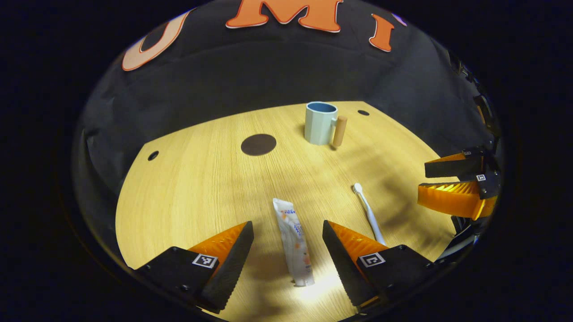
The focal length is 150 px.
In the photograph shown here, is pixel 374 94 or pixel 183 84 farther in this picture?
pixel 374 94

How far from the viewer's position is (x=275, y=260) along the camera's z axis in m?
0.156

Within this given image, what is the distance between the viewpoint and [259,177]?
26.5 cm

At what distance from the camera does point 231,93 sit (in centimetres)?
39.9

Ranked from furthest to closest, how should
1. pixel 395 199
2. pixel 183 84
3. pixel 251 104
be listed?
1. pixel 251 104
2. pixel 183 84
3. pixel 395 199

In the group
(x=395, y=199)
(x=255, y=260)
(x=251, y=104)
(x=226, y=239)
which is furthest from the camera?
(x=251, y=104)

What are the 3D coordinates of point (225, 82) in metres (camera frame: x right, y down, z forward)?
(-0.195, -0.295, 0.357)

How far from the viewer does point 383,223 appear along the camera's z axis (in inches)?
7.21

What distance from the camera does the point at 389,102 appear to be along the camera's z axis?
459 mm

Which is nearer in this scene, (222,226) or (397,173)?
(222,226)

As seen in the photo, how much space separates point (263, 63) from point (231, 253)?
0.496 meters

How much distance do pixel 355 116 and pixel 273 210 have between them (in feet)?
1.419

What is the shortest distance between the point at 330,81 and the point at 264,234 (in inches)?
22.54

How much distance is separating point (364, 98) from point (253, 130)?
0.522 m

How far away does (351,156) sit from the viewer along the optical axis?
300 mm

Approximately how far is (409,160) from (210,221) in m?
0.485

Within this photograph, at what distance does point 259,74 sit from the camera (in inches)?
14.43

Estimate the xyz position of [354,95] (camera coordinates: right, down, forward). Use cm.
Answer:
(29.7, -34.3, 51.0)

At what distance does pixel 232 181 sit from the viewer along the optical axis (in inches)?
10.11

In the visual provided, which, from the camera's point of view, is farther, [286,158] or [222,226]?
[286,158]

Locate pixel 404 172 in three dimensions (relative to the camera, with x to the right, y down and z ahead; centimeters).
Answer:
(28.4, 2.3, 25.7)

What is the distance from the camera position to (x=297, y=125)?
39.1 centimetres

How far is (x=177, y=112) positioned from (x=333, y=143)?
523 mm
